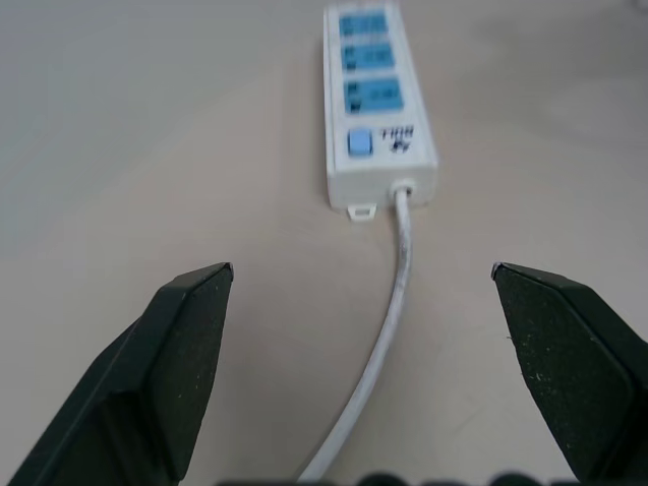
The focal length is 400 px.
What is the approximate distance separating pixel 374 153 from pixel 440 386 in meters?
0.11

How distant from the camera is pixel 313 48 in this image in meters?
0.30

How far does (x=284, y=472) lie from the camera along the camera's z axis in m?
0.15

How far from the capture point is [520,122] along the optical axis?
0.24 meters

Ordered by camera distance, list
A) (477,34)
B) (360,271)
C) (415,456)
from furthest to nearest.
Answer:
(477,34)
(360,271)
(415,456)

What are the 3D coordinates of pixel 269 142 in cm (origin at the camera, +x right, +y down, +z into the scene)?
(-3.4, -6.3, 25.1)

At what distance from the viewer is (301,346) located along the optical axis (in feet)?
0.58

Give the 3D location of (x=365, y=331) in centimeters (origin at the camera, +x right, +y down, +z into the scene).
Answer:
(1.9, 3.9, 17.8)

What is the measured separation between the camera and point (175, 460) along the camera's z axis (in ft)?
0.22

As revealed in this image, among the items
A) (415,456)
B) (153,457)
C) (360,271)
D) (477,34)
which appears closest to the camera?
(153,457)

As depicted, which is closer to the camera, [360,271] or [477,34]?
[360,271]

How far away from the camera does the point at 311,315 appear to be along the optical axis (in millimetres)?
185

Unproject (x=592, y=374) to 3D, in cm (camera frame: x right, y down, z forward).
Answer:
(4.5, 2.2, 6.6)

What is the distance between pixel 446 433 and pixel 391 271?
0.244 feet

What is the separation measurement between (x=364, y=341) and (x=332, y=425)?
0.04m

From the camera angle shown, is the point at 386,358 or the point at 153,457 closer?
the point at 153,457

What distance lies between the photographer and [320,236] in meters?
0.21

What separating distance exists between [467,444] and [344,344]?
6.1cm

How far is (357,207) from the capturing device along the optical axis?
0.21 metres

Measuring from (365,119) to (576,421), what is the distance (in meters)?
0.17

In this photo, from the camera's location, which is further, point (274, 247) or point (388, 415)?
point (274, 247)

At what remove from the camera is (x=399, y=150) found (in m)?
0.19
